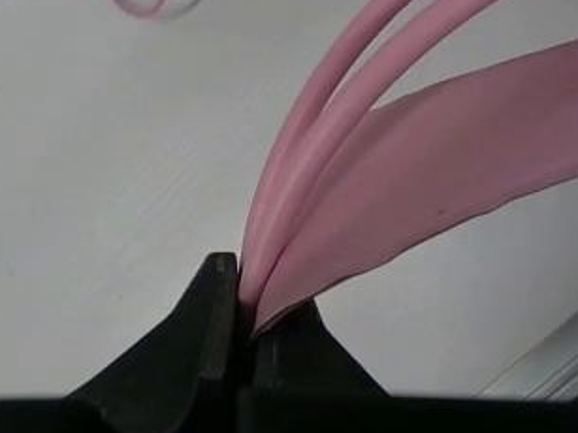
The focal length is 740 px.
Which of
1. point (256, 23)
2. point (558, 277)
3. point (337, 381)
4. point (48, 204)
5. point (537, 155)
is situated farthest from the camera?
point (48, 204)

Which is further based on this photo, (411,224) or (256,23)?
(256,23)

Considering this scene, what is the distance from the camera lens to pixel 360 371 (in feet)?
0.289

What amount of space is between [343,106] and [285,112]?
1.210 feet

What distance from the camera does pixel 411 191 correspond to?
112mm

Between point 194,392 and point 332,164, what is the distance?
53 millimetres

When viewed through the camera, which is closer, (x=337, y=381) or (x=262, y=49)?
(x=337, y=381)

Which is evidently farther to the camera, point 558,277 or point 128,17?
point 128,17

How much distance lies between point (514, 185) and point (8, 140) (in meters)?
0.482

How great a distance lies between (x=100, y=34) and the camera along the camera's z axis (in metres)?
0.505

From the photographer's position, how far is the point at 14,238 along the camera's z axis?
0.528 metres

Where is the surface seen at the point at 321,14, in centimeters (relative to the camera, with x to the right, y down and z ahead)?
(2.0, -13.0, 47.0)

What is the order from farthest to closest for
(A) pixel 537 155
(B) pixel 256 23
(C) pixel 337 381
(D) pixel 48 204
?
(D) pixel 48 204 > (B) pixel 256 23 > (A) pixel 537 155 > (C) pixel 337 381

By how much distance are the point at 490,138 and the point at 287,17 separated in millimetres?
382

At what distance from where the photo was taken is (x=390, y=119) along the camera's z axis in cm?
12.5

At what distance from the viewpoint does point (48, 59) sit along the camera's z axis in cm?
51.5

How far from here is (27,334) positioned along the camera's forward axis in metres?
0.529

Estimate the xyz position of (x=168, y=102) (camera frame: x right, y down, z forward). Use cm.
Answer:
(-8.1, -7.7, 49.6)

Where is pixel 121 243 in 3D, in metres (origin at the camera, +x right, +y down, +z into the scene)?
(-0.115, 0.018, 0.509)

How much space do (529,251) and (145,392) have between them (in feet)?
1.320

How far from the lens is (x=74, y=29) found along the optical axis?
0.509 meters

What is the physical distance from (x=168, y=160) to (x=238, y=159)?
0.161 ft

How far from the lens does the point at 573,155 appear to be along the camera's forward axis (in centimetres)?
10.4
